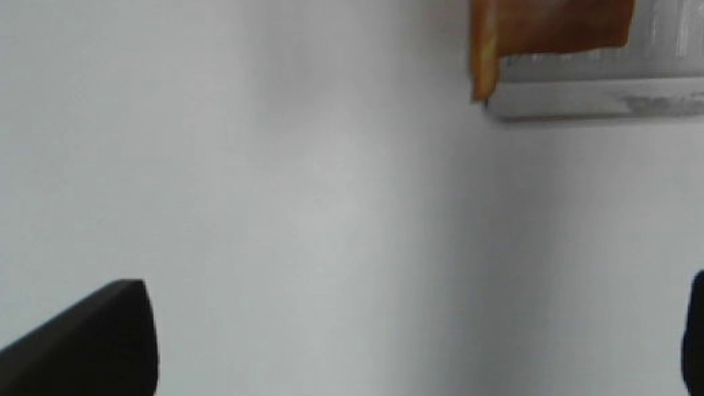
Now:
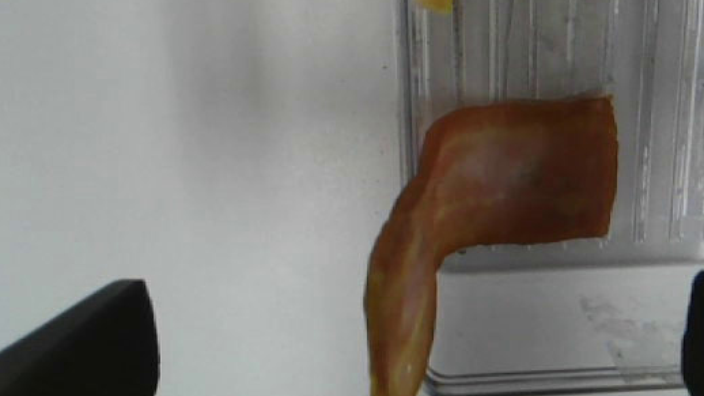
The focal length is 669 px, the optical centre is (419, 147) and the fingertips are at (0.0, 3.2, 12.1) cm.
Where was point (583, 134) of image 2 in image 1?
out of view
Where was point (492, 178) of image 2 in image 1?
out of view
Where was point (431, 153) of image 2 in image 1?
out of view
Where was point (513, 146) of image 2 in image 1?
out of view
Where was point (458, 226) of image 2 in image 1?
[511, 31]
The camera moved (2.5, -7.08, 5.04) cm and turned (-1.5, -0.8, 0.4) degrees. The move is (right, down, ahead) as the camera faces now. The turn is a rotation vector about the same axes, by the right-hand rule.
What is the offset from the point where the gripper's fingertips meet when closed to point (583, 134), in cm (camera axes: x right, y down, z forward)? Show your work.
Match in image 1: out of view, so can't triangulate
Depth ≈ 19.0 cm
Right of the camera = (x − centre x) × depth ÷ focal length = (583 − 419) × 19.0 ÷ 669 = 4.7 cm
Down from the camera = (y − centre y) × depth ÷ focal length = (134 − 147) × 19.0 ÷ 669 = -0.4 cm
Offset = (right, down, depth) − fingertips = (4.7, -0.4, 19.0) − (0.0, 3.2, 12.1) = (4.7, -3.6, 6.9) cm
Between the fingers? no
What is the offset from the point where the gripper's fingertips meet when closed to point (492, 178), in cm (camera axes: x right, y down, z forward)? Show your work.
Match in image 1: out of view, so can't triangulate
Depth ≈ 19.2 cm
Right of the camera = (x − centre x) × depth ÷ focal length = (492 − 419) × 19.2 ÷ 669 = 2.1 cm
Down from the camera = (y − centre y) × depth ÷ focal length = (178 − 147) × 19.2 ÷ 669 = 0.9 cm
Offset = (right, down, depth) − fingertips = (2.1, 0.9, 19.2) − (0.0, 3.2, 12.1) = (2.1, -2.3, 7.1) cm
Between the fingers? no
